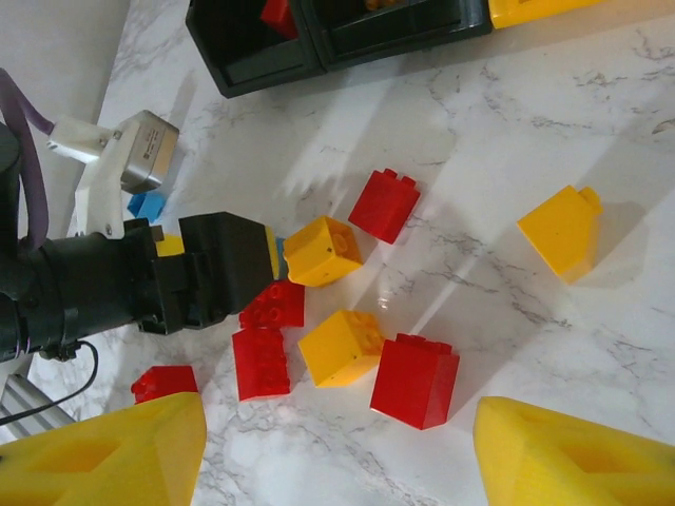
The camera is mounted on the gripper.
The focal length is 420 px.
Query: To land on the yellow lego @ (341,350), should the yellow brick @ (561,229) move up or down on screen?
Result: Down.
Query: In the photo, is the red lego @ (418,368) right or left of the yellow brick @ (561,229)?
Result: Left.
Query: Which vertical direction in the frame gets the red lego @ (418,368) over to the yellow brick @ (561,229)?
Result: Up.
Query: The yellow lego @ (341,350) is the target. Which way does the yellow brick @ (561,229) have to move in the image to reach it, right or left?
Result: Left.
